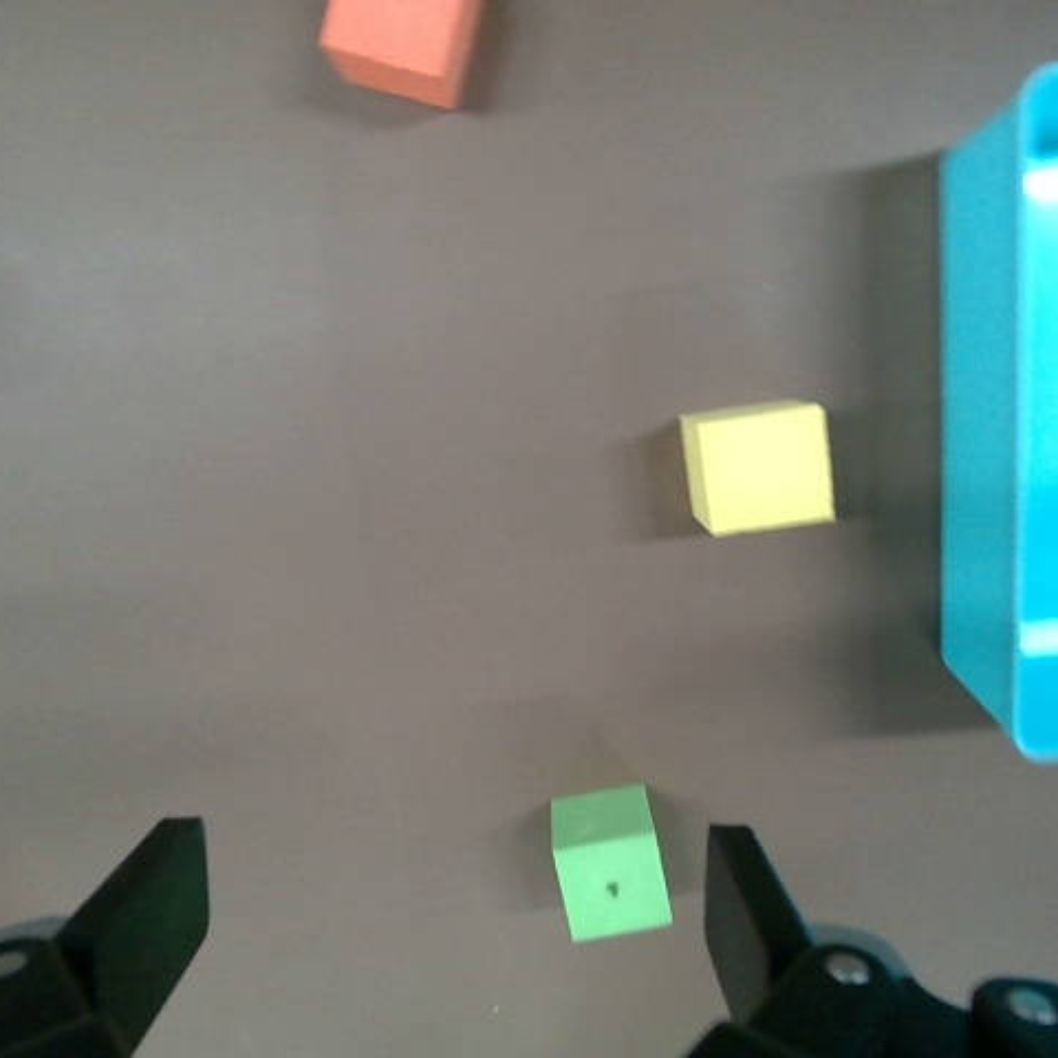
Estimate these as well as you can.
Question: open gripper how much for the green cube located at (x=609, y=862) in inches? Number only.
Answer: 2.4

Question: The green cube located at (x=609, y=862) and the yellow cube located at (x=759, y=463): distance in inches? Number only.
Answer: 9.5

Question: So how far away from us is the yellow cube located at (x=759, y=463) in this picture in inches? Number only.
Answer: 17.2

